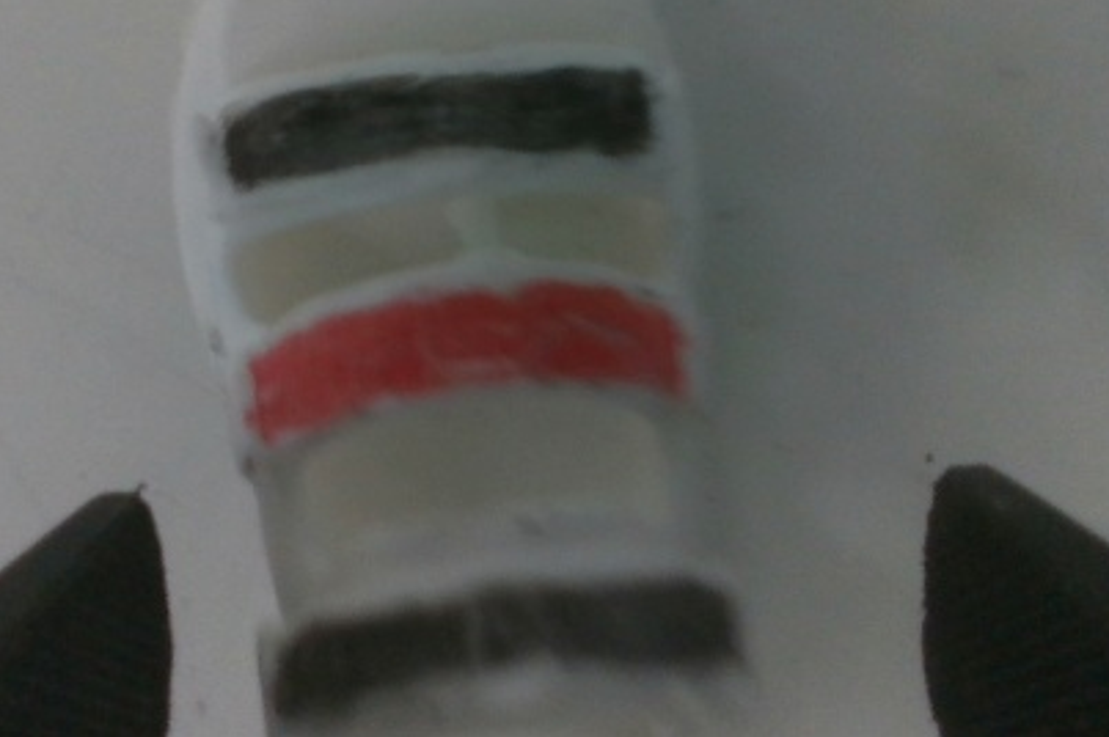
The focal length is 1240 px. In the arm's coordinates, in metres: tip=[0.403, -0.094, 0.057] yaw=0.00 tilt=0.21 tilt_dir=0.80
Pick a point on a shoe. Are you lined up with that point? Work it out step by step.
Shoe: at (447, 254)
Where the gripper would land: (547, 578)
Gap right in the picture ≈ -0.008 m
Gap up in the picture ≈ 0.031 m
Picture right, in the arm's axes = (cos(yaw), sin(yaw)) = (cos(0.00), sin(0.00)) = (1.000, 0.000)
Picture up, in the arm's axes = (-sin(yaw), cos(yaw)) = (0.000, 1.000)
Move = gap right * picture right + gap up * picture up = -0.008 * (1.000, 0.000) + 0.031 * (0.000, 1.000) = (-0.008, 0.031) m
Target = tip + move = (0.403, -0.094) + (-0.008, 0.031) = (0.395, -0.063) m
Length of the move = sqrt((-0.008)^2 + 0.031^2) = 0.032 m
Lined up (within 0.02 m)? 0.032 >= 0.02, so no
